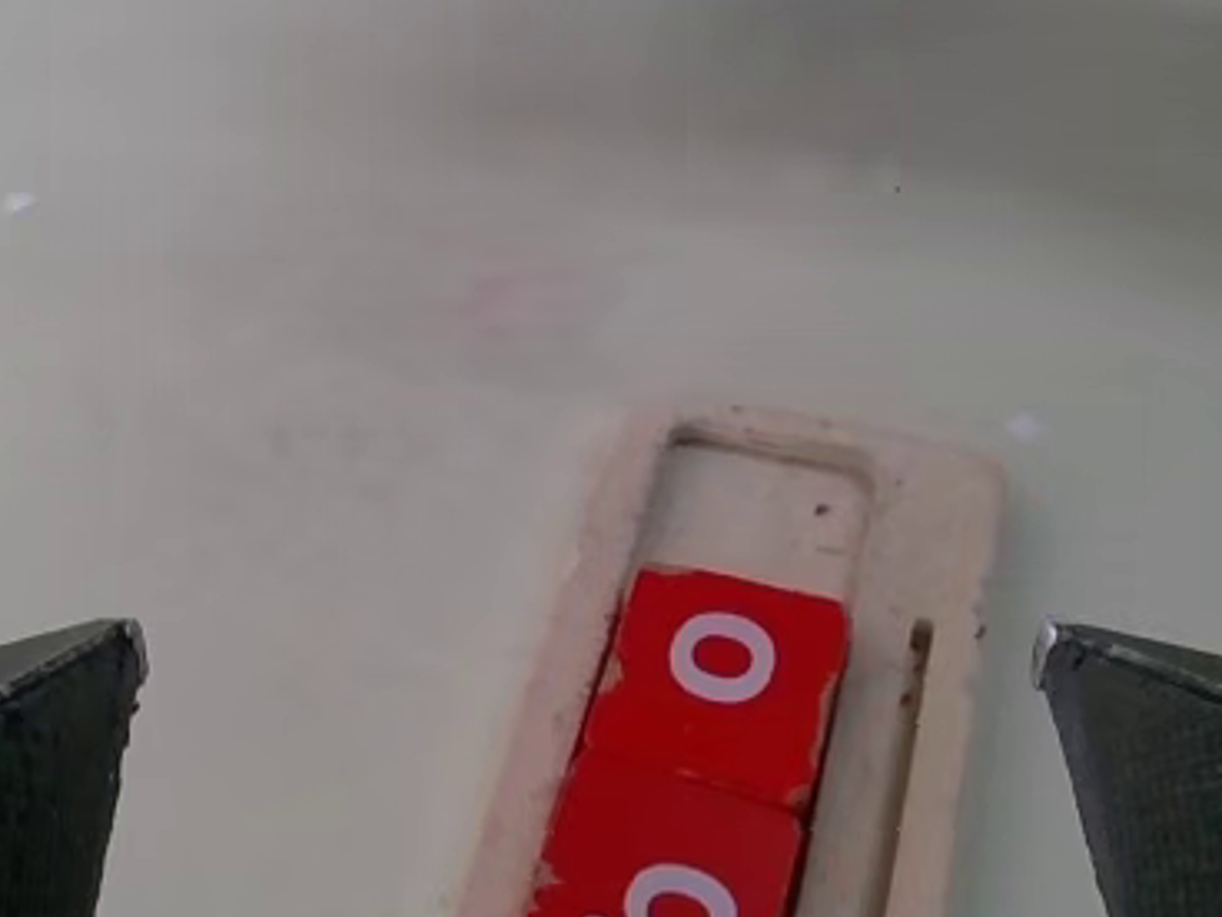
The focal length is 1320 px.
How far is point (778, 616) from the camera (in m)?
0.181
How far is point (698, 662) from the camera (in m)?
0.179
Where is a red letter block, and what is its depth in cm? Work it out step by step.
Pixel: (722, 666)
Edge pixels: (612, 654), (828, 708)
Span in the image = √((828 − 612)² + (708 − 654)²) = 223 px
Real span ≈ 3.0 cm
Distance from the camera = focal length × real span / span in the image = 1320 × 3.0 / 223 = 17.8 cm
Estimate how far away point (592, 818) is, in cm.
17.0
